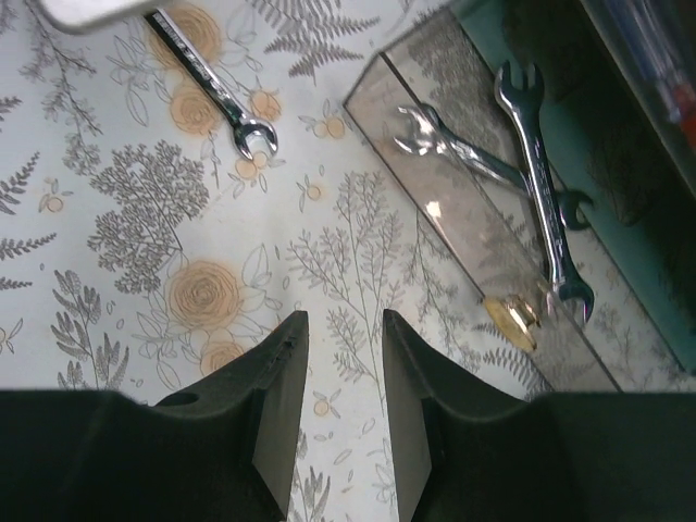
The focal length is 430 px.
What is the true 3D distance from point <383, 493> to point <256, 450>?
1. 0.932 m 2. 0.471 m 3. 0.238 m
3. 0.238 m
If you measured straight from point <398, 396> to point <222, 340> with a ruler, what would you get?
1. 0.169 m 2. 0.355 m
1. 0.169 m
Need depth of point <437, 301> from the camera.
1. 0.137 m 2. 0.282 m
2. 0.282 m
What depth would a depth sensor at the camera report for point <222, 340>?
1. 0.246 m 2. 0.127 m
1. 0.246 m
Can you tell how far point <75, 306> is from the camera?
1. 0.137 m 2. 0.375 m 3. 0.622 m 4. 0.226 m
4. 0.226 m
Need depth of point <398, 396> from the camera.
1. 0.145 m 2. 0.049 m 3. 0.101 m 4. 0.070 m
3. 0.101 m
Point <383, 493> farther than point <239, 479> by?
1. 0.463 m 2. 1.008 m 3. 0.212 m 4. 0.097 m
3. 0.212 m
